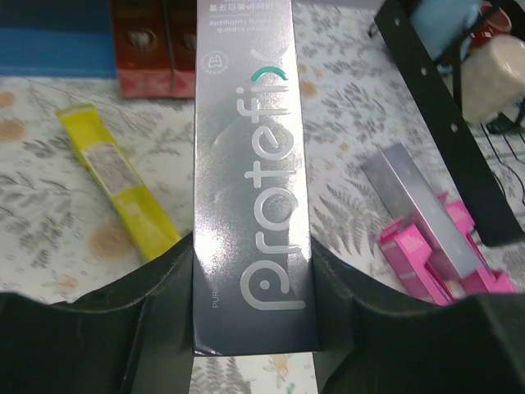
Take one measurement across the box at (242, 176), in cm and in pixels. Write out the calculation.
Physical size ≈ 4.0 cm
Edge pixels: (194, 180), (305, 171)
Size in the image = √((305 − 194)² + (180 − 171)²) = 111 px
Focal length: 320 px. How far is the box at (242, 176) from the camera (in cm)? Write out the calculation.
Distance = focal length × physical size ÷ size in the image = 320 × 4.0 ÷ 111 = 11.5 cm
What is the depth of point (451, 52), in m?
0.411
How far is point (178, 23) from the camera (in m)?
0.370
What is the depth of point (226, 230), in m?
0.110
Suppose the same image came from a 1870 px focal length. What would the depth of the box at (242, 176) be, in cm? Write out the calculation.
Distance = focal length × physical size ÷ size in the image = 1870 × 4.0 ÷ 111 = 67.4 cm
